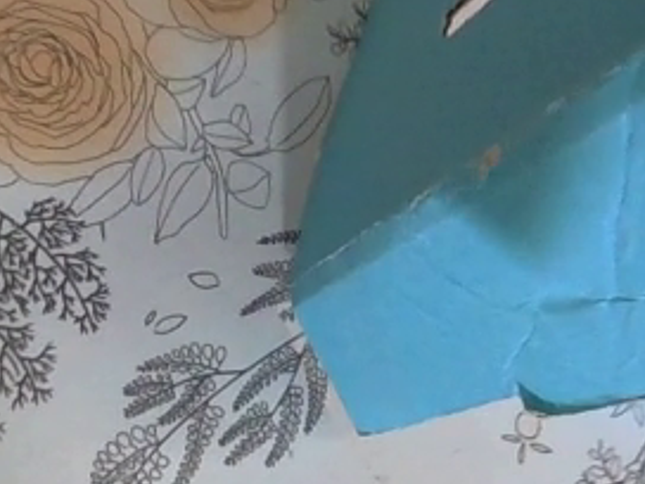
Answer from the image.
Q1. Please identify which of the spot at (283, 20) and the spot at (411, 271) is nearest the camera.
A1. The spot at (411, 271)

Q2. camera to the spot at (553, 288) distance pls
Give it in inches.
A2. 4.2 inches

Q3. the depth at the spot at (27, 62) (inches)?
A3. 6.1 inches

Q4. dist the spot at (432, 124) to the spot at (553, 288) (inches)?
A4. 1.2 inches

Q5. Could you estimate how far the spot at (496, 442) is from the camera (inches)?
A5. 7.1 inches

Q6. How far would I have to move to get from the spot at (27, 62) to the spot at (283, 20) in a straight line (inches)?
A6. 2.1 inches

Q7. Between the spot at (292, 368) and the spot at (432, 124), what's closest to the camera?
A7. The spot at (432, 124)

